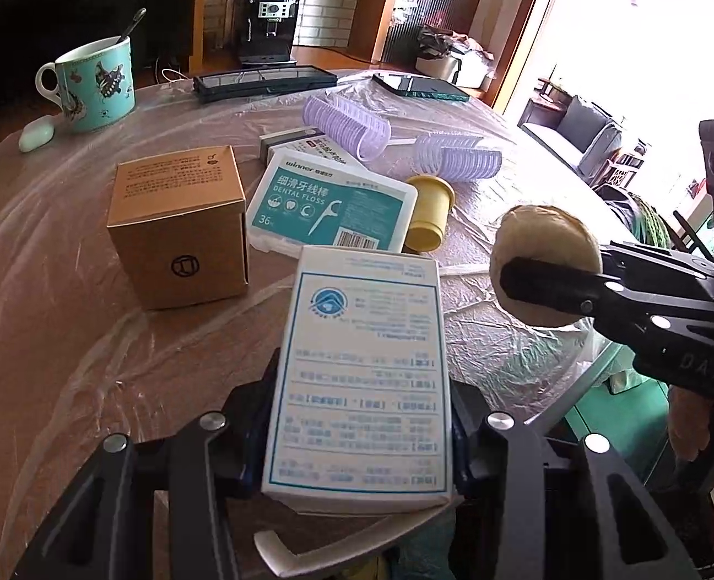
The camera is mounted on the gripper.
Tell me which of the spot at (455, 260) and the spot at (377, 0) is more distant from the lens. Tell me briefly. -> Farther: the spot at (377, 0)
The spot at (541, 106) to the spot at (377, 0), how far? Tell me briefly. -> Best guess: 1502 mm.
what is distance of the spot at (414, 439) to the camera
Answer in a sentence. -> It's about 75 mm away.
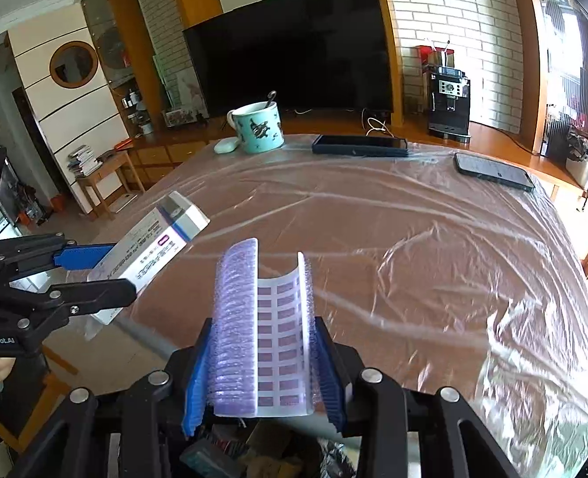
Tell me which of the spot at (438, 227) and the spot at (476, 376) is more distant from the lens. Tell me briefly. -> Farther: the spot at (438, 227)
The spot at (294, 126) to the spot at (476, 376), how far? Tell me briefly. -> Best guess: 1500 mm.
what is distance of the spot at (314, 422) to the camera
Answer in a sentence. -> It's about 129 mm away.
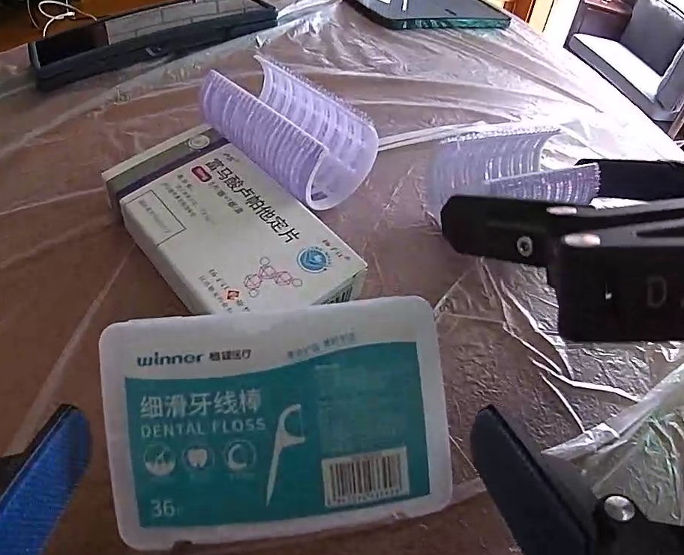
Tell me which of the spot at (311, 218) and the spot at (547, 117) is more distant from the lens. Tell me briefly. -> Farther: the spot at (547, 117)
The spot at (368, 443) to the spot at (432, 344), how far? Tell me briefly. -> Best guess: 28 mm.
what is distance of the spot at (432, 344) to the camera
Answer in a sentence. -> It's about 108 mm away.
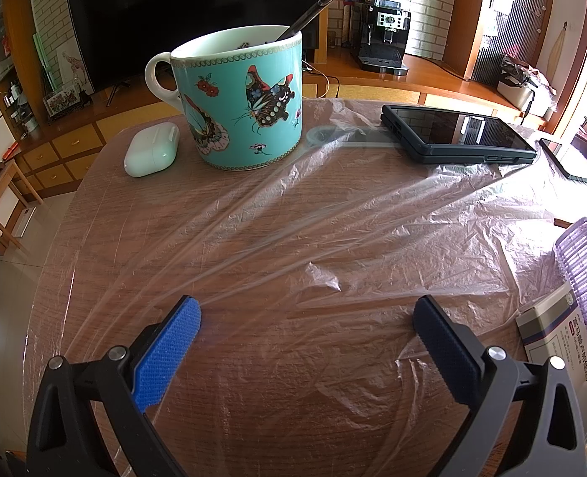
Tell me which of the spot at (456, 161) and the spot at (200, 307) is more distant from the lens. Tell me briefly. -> Farther: the spot at (456, 161)
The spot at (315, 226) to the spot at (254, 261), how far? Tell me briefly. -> Best guess: 37 mm.
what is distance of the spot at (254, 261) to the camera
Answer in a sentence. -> It's about 125 mm away.
